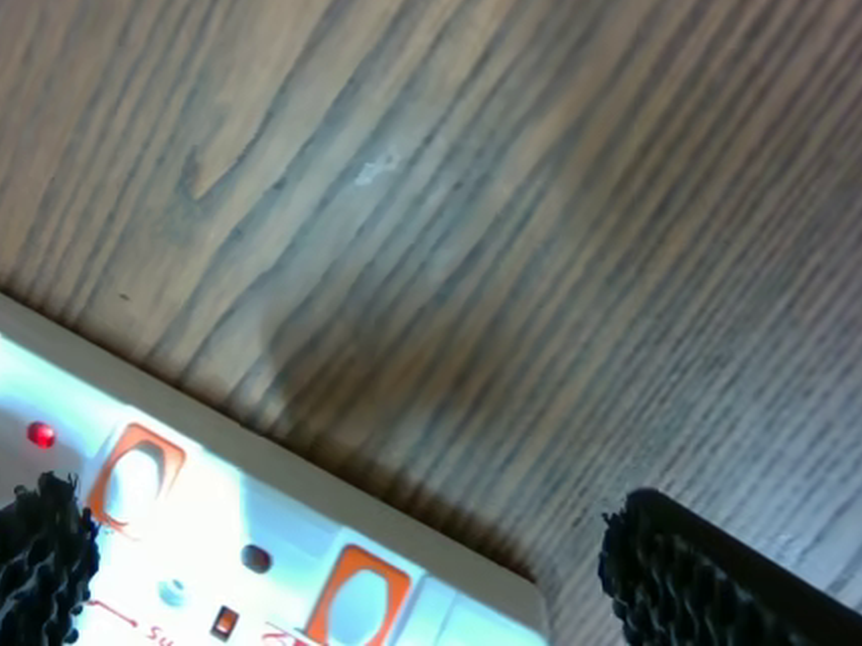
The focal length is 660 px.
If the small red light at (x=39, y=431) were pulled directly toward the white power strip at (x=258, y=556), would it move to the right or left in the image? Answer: Right.
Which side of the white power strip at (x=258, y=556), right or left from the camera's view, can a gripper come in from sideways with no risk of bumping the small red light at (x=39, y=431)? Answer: Right.
